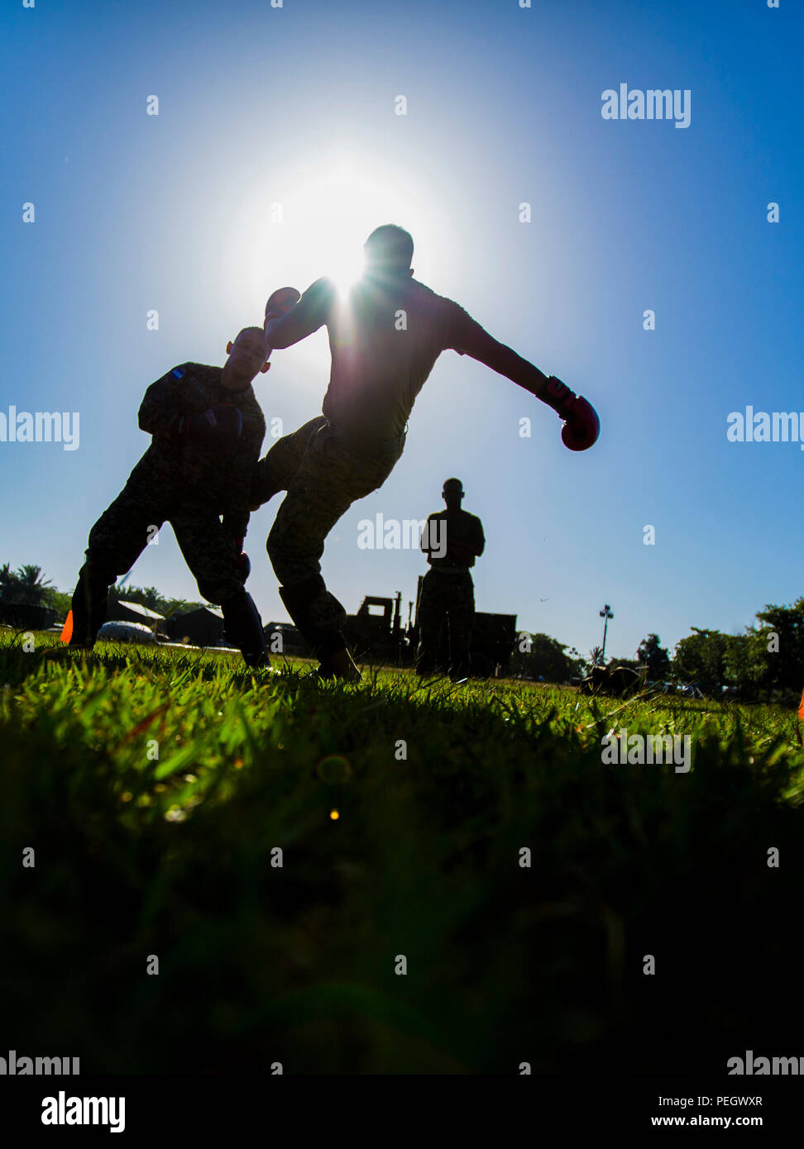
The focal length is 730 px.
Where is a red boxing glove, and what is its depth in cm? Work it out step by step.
Position in the image: (571, 415)
Opposite edges: (548, 377), (591, 445)
Size in the image = sqrt((591 - 548)^2 + (445 - 377)^2) = 80 px
True size ≈ 28.4 cm
Distance from the camera = focal length * true size / size in the image = 730 * 28.4 / 80 = 259.1 cm
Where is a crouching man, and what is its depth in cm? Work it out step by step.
Position in the image: (189, 493)
Opposite edges: (90, 647), (244, 327)
Size in the image = sqrt((244 - 90)^2 + (647 - 327)^2) = 355 px
True size ≈ 154.8 cm
Distance from the camera = focal length * true size / size in the image = 730 * 154.8 / 355 = 318.3 cm
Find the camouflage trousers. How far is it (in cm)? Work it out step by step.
Position in the image: (315, 515)
Opposite edges: (315, 653), (327, 421)
Size in the image = sqrt((327 - 315)^2 + (653 - 421)^2) = 232 px
True size ≈ 92.1 cm
Distance from the camera = focal length * true size / size in the image = 730 * 92.1 / 232 = 289.8 cm
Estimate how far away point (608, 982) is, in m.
0.946
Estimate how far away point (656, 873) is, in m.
1.080
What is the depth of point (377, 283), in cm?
281.5
